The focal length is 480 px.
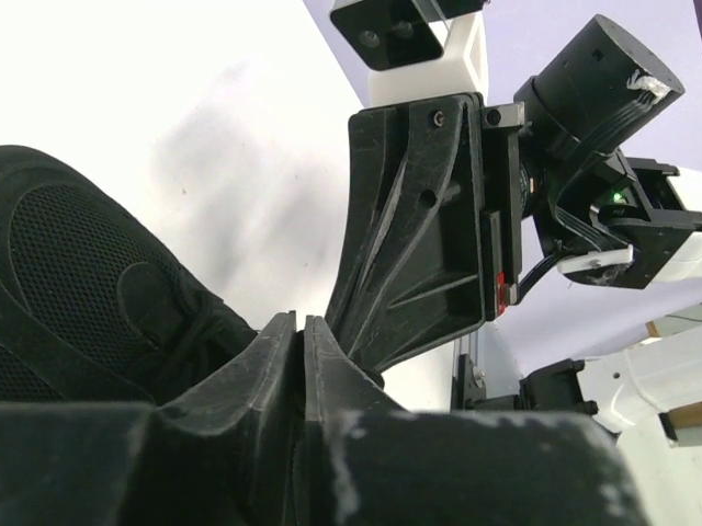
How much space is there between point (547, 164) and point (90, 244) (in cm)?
22.7

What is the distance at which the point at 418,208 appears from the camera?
0.194 metres

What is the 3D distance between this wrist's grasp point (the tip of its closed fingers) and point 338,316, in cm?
4.1

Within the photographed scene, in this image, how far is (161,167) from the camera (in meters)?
0.284

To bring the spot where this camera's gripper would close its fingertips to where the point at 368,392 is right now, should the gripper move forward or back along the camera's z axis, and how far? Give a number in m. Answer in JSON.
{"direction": "back", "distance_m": 0.063}

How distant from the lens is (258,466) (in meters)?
0.063

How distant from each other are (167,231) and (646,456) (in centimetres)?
294.0

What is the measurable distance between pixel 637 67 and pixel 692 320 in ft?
2.396

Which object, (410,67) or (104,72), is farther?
(104,72)

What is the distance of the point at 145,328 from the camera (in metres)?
0.163

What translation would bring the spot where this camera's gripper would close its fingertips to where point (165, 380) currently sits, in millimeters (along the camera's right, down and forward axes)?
(-51, 23, 15)

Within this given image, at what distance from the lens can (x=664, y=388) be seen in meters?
0.457

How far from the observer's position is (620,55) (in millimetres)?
228

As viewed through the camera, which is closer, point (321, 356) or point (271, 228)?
point (321, 356)

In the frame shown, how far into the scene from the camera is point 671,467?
2.424 m

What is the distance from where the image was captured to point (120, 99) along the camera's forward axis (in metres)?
0.272

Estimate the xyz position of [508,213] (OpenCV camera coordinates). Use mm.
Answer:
(68, -22, 213)

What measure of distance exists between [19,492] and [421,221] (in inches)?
6.78

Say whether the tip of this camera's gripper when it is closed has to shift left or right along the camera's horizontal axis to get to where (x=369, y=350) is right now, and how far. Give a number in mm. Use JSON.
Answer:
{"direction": "right", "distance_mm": 22}

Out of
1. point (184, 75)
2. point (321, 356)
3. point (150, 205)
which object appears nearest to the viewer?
point (321, 356)

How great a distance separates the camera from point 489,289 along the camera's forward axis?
0.214 meters

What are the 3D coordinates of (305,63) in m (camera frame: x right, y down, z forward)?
(-0.051, -0.219, 0.521)

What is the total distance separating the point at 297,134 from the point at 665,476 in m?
2.788

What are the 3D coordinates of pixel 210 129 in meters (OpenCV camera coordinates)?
(-0.102, -0.096, 0.337)

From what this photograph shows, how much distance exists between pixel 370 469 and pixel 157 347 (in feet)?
0.495

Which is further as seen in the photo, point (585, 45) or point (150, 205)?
point (150, 205)

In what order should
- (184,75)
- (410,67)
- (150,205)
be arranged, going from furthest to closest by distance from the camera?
(184,75), (150,205), (410,67)
